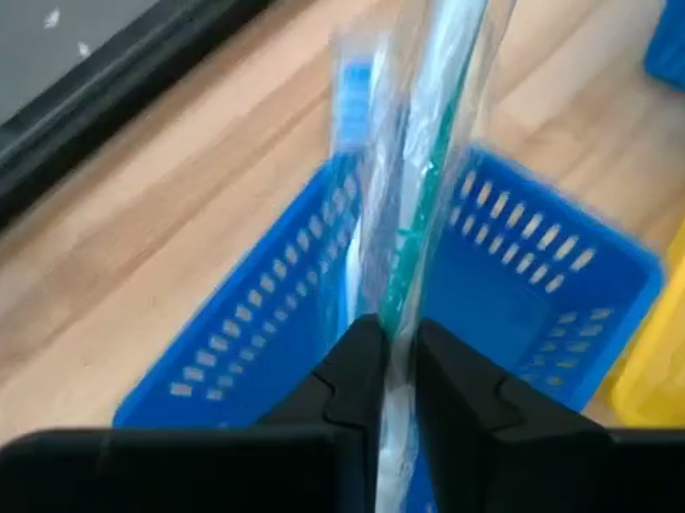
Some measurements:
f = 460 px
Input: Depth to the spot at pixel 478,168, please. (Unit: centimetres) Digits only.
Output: 16.5
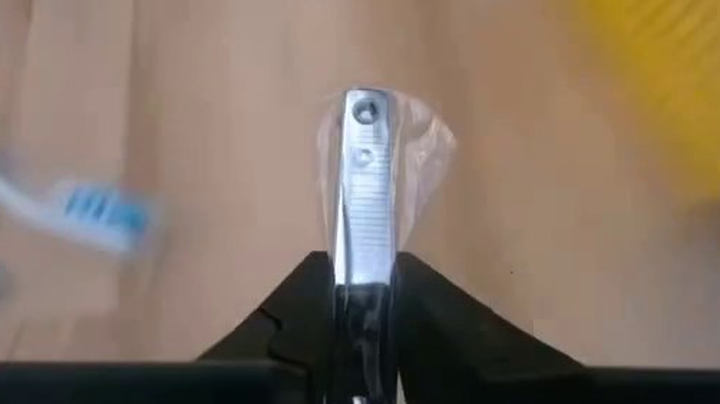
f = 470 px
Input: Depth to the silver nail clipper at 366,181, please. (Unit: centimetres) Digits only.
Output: 11.0
